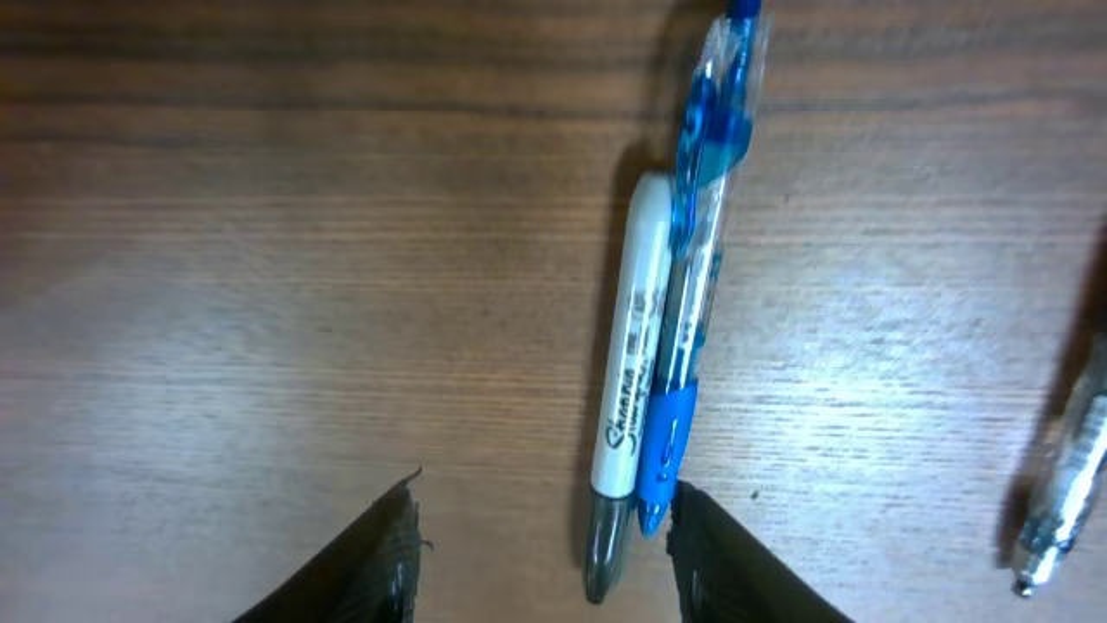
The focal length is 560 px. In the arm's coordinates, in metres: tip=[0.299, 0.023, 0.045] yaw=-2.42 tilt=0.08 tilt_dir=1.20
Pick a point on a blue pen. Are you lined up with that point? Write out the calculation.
Blue pen: pixel (713, 146)
Spot straight below the gripper: (566, 341)
Gap right in the picture ≈ 0.029 m
Gap up in the picture ≈ 0.052 m
Picture right, in the arm's axes = (cos(yaw), sin(yaw)) = (cos(-2.42), sin(-2.42)) = (-0.751, -0.661)
Picture up, in the arm's axes = (-sin(yaw), cos(yaw)) = (0.661, -0.751)
Move = gap right × picture right + gap up × picture up = 0.029 × (-0.751, -0.661) + 0.052 × (0.661, -0.751) = (0.013, -0.058) m
Goal = tip + move = (0.299, 0.023) + (0.013, -0.058) = (0.312, -0.035) m
Distance to move = √(0.013² + (-0.058)²) = 0.059 m
Lined up (within 0.02 m)? 0.059 ≥ 0.02, so no
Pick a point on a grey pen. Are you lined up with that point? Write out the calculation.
Grey pen: pixel (1062, 495)
Spot straight below the gripper: (566, 341)
Gap right in the picture ≈ 0.130 m
Gap up in the picture ≈ -0.035 m
Picture right, in the arm's axes = (cos(yaw), sin(yaw)) = (cos(-2.42), sin(-2.42)) = (-0.751, -0.661)
Picture up, in the arm's axes = (-sin(yaw), cos(yaw)) = (0.661, -0.751)
Move = gap right × picture right + gap up × picture up = 0.130 × (-0.751, -0.661) + (-0.035) × (0.661, -0.751) = (-0.121, -0.060) m
Goal = tip + move = (0.299, 0.023) + (-0.121, -0.060) = (0.178, -0.037) m
Distance to move = √((-0.121)² + (-0.060)²) = 0.135 m
Lined up (within 0.02 m)? 0.135 ≥ 0.02, so no
